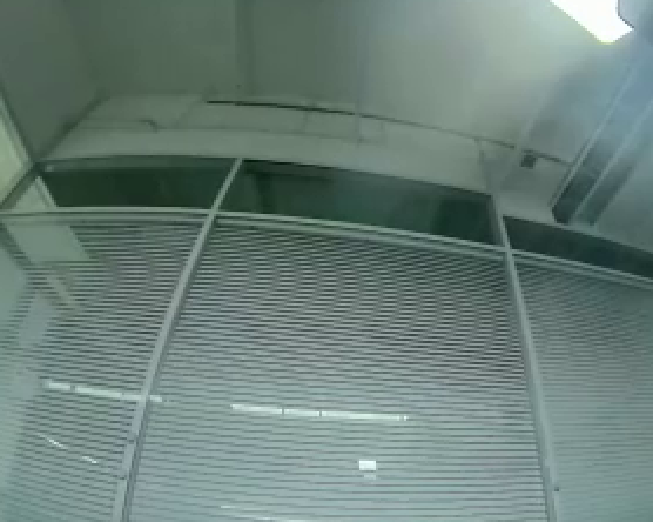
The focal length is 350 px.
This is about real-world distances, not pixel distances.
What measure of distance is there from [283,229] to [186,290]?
46.1 centimetres

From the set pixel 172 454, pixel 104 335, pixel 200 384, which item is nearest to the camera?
pixel 172 454

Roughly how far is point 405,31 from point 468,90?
1.697 feet

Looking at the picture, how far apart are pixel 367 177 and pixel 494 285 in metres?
0.843

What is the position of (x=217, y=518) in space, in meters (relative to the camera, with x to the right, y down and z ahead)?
(-0.334, 0.668, 0.811)

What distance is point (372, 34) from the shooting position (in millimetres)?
1954

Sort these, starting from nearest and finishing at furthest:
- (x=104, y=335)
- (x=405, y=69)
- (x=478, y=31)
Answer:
1. (x=104, y=335)
2. (x=478, y=31)
3. (x=405, y=69)

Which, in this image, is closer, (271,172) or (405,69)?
(271,172)

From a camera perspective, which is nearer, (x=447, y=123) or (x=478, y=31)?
(x=478, y=31)

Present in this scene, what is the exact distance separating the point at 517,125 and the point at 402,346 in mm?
1832

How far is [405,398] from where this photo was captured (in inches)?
41.19

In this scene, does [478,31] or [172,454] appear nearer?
[172,454]

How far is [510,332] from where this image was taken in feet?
4.017

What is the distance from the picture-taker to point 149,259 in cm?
143.1

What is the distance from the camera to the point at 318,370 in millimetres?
1116

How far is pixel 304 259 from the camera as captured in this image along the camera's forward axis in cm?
143.5

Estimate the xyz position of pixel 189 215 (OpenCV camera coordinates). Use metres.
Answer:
(-0.592, -0.207, 1.583)

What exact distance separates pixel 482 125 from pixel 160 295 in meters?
2.096

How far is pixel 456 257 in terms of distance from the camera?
1.482m

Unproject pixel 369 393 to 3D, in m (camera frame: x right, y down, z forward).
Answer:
(0.127, 0.416, 1.058)

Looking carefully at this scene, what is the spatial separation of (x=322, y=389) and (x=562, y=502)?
2.866ft

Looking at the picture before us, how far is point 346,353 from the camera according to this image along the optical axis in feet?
3.792

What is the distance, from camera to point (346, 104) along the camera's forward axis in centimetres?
230.5
